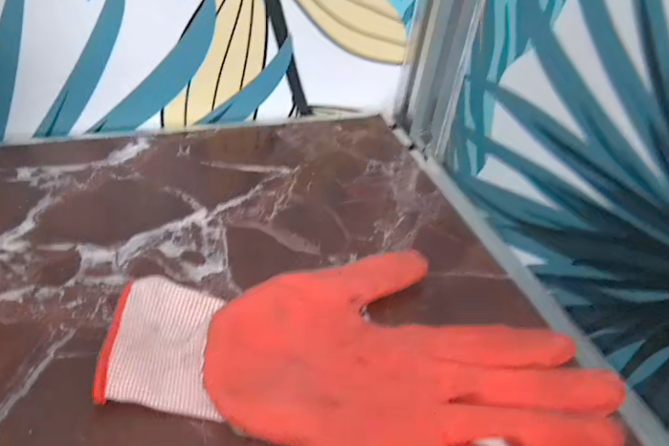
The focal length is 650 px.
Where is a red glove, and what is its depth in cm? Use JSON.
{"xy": [370, 371], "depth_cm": 29.2}
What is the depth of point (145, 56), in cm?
45.5
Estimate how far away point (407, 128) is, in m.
0.527
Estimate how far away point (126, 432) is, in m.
0.271
